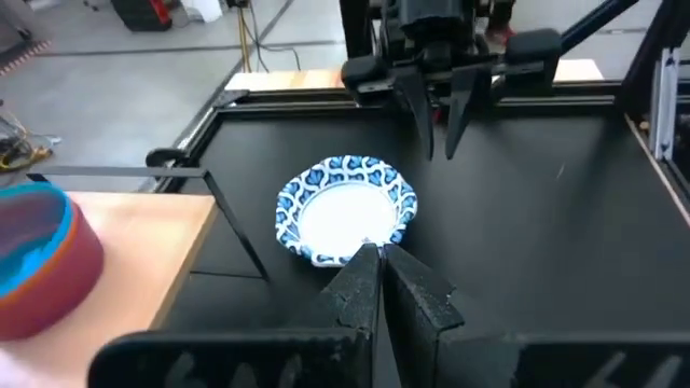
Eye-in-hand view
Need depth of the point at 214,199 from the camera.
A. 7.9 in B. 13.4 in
B.
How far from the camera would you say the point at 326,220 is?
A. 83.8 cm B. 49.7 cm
B.
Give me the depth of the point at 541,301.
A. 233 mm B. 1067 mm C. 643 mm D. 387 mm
D.
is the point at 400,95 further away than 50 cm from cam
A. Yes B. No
B.
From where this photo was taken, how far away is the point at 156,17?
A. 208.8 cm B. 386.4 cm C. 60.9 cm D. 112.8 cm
B.
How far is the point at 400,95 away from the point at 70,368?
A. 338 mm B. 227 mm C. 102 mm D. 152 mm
A.
